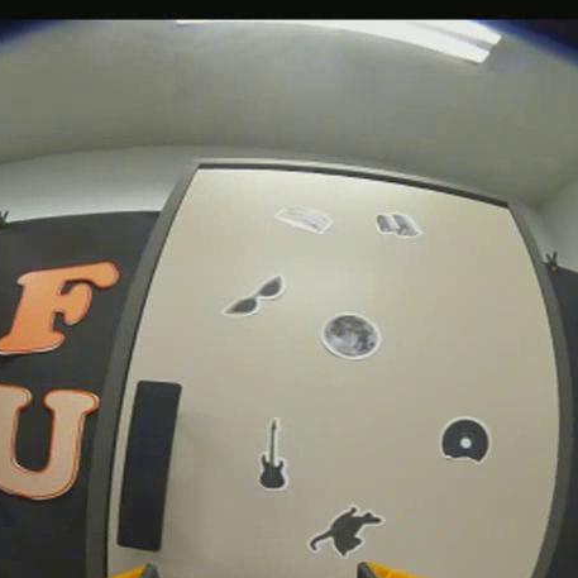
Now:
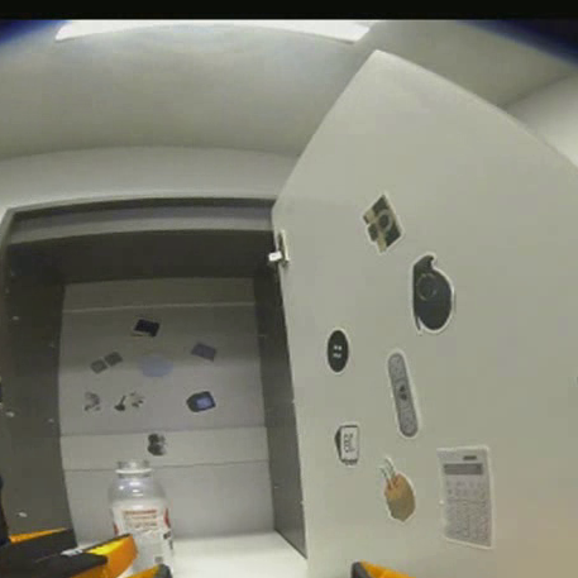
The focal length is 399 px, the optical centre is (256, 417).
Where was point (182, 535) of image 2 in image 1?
hidden
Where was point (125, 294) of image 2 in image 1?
hidden
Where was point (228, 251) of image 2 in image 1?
hidden
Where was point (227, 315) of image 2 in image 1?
hidden
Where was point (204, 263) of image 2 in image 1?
hidden
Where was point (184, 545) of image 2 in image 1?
hidden
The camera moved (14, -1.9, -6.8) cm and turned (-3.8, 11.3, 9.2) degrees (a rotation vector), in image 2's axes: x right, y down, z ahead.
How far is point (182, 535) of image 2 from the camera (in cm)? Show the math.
Match in image 1: hidden, so can't triangulate
Depth by eye ≈ 73.0 cm
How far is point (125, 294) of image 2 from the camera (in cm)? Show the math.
Match in image 1: hidden, so can't triangulate
Depth by eye ≈ 73.2 cm
